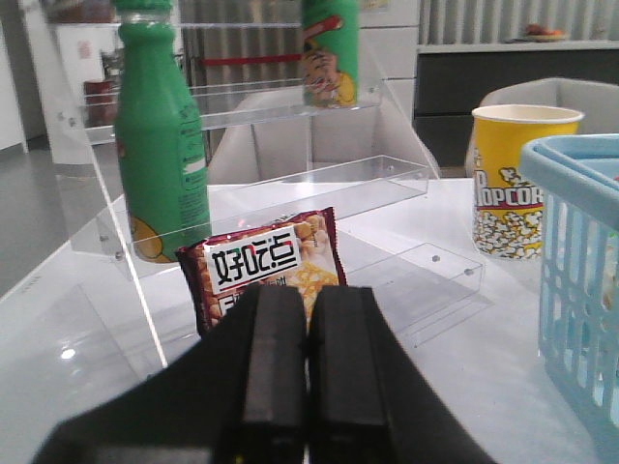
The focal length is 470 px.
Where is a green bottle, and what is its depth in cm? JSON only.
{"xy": [158, 126], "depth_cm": 34.5}
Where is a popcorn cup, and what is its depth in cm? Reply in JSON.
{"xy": [508, 202], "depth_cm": 57.1}
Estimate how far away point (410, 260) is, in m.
0.602
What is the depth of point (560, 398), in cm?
37.0
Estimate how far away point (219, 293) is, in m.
0.350
